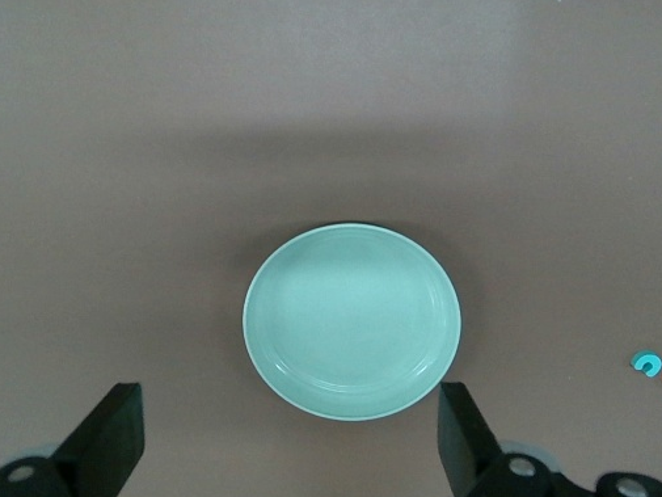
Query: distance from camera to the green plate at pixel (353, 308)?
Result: The depth is 47.6cm.
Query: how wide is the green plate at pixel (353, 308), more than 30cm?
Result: No
